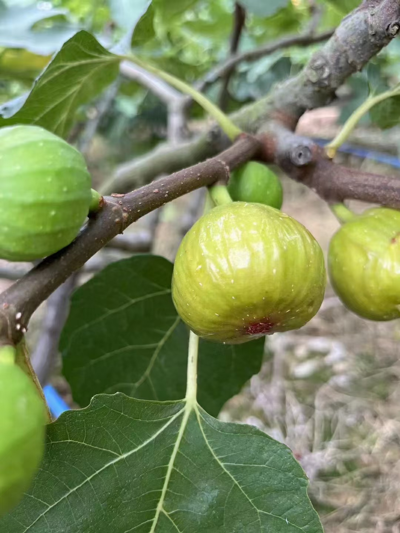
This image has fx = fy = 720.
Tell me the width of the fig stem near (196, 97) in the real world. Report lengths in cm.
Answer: ~0.3 centimeters
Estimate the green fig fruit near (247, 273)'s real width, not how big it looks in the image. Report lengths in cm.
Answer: ~4.4 centimeters
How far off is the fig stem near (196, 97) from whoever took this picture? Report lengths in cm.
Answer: ~27.7 centimeters
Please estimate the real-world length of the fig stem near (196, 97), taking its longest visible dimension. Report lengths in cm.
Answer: ~5.1 centimeters
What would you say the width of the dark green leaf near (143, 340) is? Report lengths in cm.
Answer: ~7.5 centimeters
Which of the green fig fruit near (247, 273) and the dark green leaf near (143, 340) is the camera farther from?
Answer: the dark green leaf
